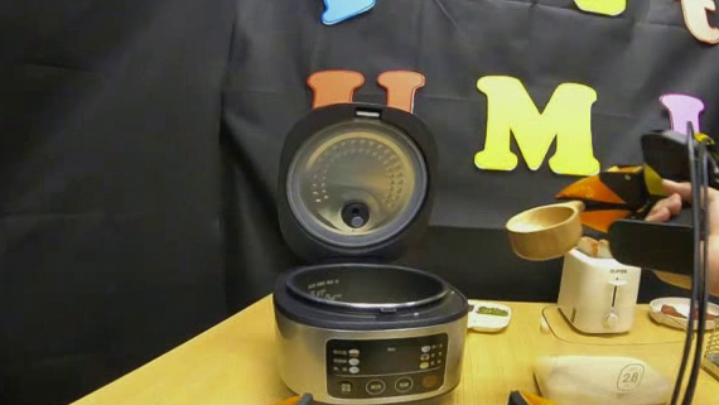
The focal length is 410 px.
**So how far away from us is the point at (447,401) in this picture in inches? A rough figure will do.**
About 17 inches

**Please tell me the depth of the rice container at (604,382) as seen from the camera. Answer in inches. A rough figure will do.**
About 15 inches

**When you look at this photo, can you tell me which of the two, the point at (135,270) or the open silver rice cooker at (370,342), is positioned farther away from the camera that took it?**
The point at (135,270)

